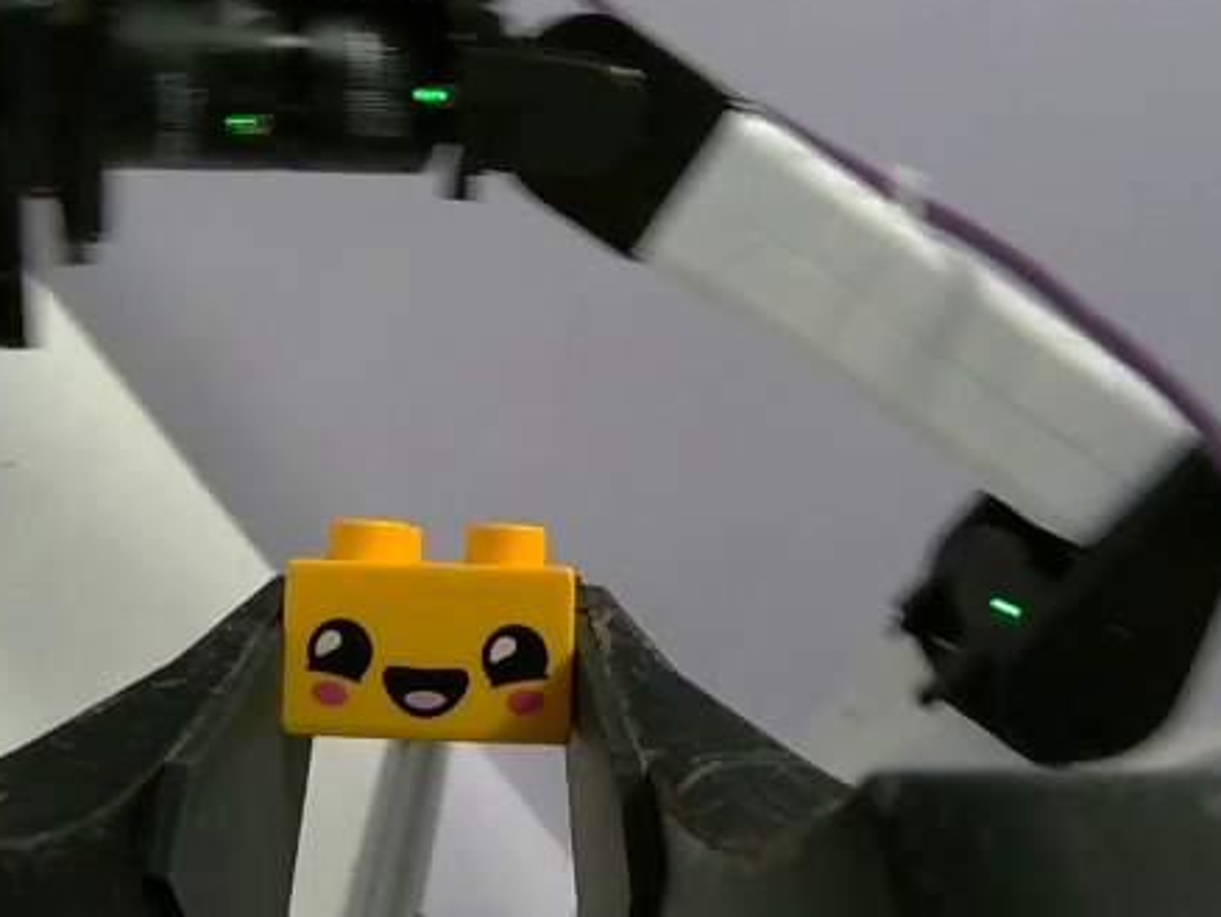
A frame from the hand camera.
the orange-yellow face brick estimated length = 3.3 cm
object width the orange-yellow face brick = 1.9 cm
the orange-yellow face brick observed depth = 12.1 cm
